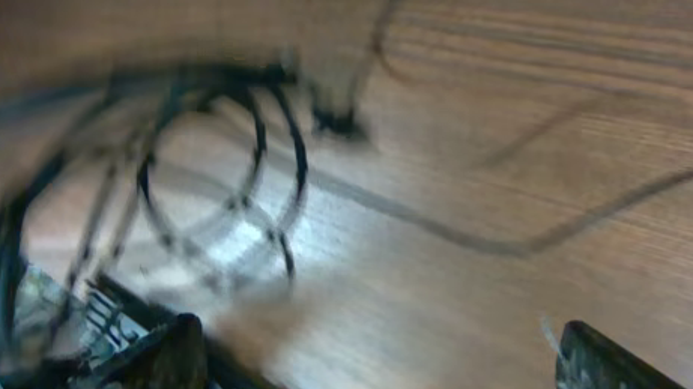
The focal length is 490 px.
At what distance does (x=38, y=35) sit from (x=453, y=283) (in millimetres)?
689

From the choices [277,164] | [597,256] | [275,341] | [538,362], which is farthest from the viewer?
[275,341]

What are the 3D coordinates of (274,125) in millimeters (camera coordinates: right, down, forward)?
(-62, -60, 427)

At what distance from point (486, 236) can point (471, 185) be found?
3.5 cm

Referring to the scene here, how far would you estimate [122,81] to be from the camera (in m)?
0.579

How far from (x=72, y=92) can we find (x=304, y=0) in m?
0.430

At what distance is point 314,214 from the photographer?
413mm

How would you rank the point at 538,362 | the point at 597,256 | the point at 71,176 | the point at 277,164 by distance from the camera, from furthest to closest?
the point at 71,176
the point at 277,164
the point at 538,362
the point at 597,256

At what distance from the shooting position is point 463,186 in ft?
1.052

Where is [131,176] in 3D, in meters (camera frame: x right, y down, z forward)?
(-0.252, -0.022, 0.595)

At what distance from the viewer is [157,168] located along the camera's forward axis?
0.559 m

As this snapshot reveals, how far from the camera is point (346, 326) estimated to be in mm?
410

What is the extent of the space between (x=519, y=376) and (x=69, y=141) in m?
0.641

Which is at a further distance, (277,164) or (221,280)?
(221,280)

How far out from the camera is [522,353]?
0.313 metres

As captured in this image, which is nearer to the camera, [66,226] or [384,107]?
[384,107]

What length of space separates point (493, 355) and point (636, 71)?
0.200 meters

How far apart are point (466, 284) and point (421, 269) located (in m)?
0.036

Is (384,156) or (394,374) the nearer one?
(384,156)

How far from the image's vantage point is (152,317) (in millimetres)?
598

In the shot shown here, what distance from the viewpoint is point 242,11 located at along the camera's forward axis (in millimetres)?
430

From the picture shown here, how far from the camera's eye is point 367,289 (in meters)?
0.389

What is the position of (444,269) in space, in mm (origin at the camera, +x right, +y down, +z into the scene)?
(69, 52, 341)
